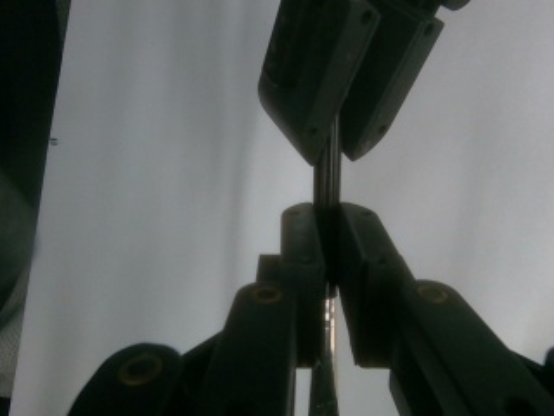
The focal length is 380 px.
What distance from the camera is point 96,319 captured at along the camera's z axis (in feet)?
0.561

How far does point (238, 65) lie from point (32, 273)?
13.0 centimetres

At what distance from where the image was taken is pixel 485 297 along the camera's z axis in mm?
211

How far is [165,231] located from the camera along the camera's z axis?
0.573ft

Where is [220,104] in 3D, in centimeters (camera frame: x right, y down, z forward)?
(-2.6, -4.8, 17.6)

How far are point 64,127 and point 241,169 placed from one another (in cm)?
7.8

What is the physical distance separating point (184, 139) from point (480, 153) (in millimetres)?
158

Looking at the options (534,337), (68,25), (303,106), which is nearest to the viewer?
(303,106)

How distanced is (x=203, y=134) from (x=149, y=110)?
2.5 centimetres

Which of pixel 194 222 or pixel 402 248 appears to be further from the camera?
pixel 402 248

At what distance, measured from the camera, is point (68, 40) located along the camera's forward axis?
0.163 meters

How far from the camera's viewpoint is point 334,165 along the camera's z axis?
96 mm

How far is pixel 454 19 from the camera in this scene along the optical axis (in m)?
0.196

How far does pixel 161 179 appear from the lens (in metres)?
0.173

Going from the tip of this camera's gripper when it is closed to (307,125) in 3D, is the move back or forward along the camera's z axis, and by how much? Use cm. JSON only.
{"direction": "back", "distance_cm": 2.1}

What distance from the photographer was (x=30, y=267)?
6.55 inches

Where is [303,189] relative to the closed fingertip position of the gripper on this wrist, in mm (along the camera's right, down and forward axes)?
(1, -15, 74)

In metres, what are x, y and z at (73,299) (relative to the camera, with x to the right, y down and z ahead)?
(-0.090, 0.040, 0.169)

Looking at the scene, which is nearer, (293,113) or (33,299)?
(293,113)

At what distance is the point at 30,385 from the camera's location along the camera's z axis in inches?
6.60

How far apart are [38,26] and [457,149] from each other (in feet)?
0.703

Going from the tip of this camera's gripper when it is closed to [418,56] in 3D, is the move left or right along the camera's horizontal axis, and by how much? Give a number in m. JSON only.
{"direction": "right", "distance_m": 0.024}

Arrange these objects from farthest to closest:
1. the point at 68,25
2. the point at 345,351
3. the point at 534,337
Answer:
the point at 534,337
the point at 345,351
the point at 68,25

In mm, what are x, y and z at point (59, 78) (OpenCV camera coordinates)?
(-93, -55, 164)

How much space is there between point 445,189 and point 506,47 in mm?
87

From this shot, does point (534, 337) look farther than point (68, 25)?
Yes

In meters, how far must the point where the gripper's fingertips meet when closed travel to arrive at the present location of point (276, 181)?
0.075
